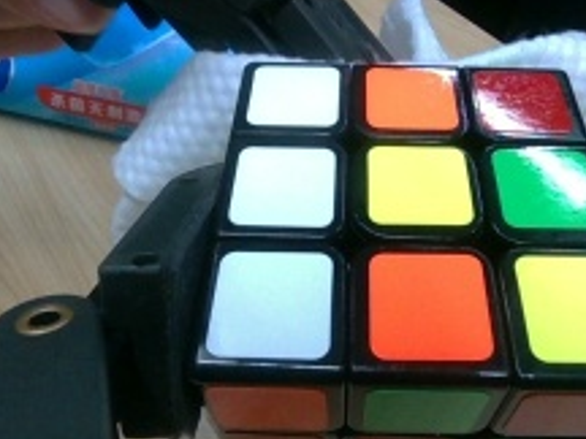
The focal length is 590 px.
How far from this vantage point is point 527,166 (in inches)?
3.01

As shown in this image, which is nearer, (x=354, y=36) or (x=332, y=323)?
(x=332, y=323)

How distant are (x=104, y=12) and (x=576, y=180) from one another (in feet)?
0.310

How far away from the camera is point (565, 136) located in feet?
0.262

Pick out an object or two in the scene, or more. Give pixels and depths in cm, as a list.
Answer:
- puzzle cube [421,210]: 7.3 cm

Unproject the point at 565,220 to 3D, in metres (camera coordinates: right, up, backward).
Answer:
(0.034, 0.000, -0.071)

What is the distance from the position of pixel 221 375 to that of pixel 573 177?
5.1cm

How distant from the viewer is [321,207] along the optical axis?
7.4 centimetres

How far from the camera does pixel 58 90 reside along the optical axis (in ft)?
1.015

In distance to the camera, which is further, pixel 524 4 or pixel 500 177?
pixel 524 4

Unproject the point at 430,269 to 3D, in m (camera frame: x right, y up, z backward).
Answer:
(0.016, -0.006, -0.068)

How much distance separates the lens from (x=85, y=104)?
0.312 m

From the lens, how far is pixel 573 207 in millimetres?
72

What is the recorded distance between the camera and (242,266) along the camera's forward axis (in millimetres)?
70

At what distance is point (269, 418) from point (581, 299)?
3.8 cm

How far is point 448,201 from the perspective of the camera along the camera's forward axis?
0.241 ft
